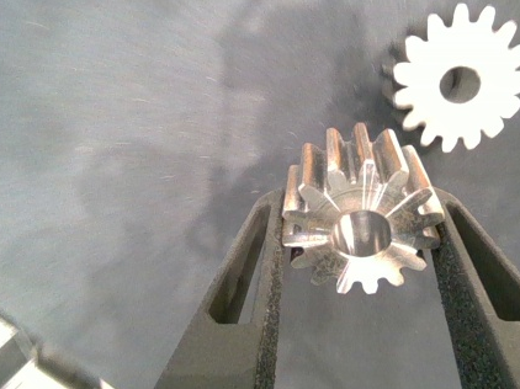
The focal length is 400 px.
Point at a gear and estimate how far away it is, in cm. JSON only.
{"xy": [362, 213], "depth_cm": 10.1}
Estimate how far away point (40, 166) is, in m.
0.19
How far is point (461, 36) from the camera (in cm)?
13.7
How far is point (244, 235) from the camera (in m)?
0.10
